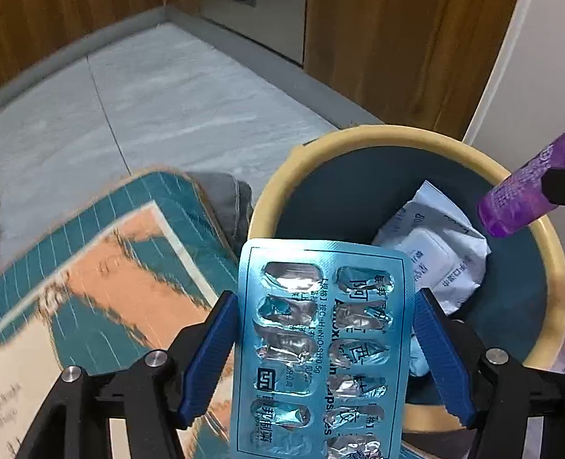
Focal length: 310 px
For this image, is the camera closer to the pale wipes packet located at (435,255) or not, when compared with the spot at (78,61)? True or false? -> True
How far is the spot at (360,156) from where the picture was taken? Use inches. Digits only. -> 10.9
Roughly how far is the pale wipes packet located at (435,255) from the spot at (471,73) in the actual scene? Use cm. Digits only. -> 26.7
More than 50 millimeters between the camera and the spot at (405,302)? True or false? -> True
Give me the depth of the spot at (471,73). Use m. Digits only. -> 0.338
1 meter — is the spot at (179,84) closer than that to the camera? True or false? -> True
